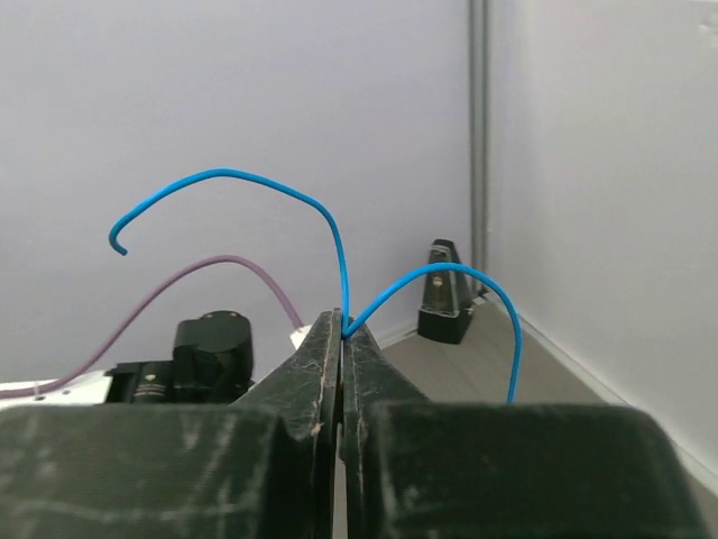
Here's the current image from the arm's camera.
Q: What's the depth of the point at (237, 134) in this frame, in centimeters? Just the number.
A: 72.8
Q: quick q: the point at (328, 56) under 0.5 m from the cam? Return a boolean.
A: false
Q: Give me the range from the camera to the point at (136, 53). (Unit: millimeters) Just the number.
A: 622
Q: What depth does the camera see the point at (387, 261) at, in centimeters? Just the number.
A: 97.6
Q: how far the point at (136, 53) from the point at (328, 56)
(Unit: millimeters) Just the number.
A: 268
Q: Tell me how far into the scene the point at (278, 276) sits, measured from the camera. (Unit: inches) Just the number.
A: 35.0
